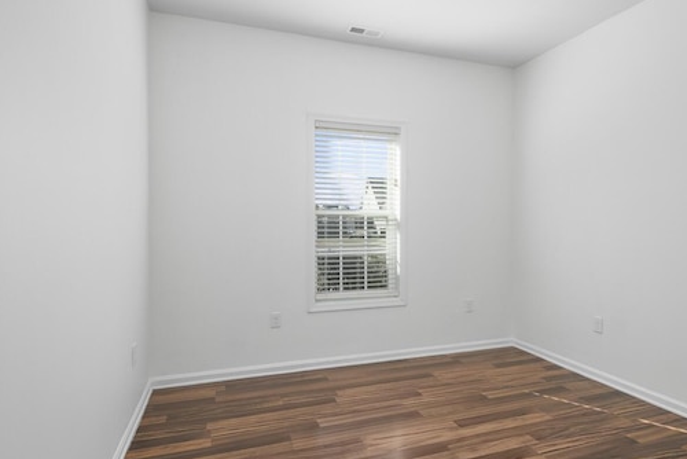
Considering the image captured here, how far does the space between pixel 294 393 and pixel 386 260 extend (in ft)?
4.62

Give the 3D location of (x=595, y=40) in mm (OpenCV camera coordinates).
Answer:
(1994, -1493, 3208)

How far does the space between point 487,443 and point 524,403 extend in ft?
2.16

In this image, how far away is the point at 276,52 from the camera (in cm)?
353

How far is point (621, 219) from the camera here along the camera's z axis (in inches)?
119

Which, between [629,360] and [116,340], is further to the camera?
[629,360]

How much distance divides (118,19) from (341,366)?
9.46 ft

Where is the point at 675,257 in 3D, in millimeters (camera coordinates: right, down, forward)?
(2155, 183, 2643)

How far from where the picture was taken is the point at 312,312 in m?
3.67

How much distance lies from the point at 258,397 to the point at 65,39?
2.43 meters

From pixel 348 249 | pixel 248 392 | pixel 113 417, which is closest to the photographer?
pixel 113 417

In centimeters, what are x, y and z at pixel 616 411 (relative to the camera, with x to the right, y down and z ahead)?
(175, 116, 268)

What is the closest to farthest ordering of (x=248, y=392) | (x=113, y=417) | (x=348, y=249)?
1. (x=113, y=417)
2. (x=248, y=392)
3. (x=348, y=249)

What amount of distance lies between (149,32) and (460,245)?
3119 mm

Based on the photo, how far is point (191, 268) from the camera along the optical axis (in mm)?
3400

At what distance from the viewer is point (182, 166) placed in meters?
3.37

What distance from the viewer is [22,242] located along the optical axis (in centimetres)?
120

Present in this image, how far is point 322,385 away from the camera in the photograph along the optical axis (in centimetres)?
329

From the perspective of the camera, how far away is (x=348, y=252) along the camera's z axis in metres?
3.85

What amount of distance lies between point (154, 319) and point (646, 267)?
3.54 m

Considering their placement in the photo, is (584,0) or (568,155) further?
(568,155)

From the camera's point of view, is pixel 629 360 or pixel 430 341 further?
pixel 430 341

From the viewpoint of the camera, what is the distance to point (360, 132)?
382cm
